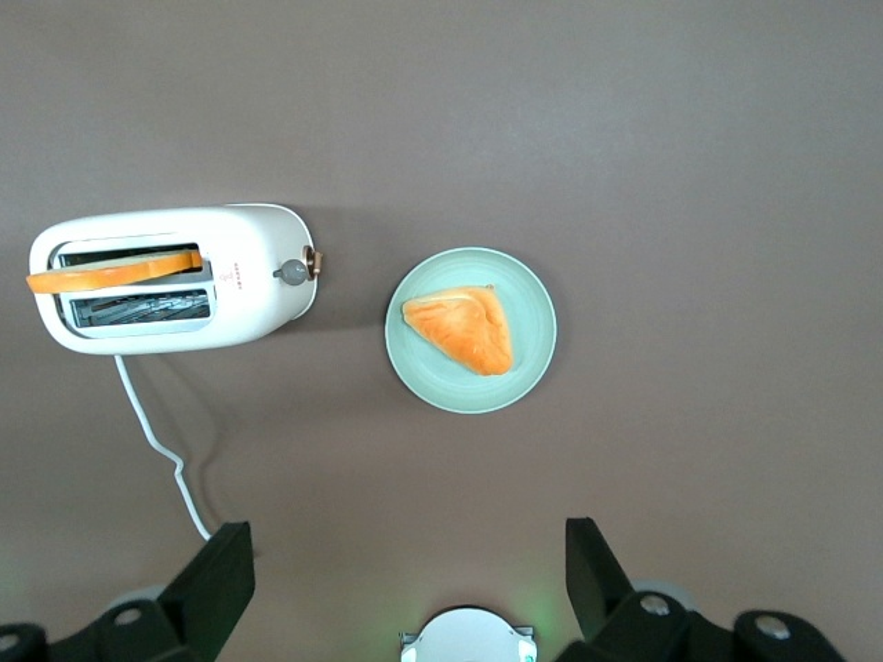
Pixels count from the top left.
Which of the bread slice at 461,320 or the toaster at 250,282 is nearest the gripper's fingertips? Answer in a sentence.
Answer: The toaster sits closer.
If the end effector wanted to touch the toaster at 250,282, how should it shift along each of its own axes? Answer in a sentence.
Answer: Go 16.7 cm left, 5.7 cm up and 32.4 cm forward.
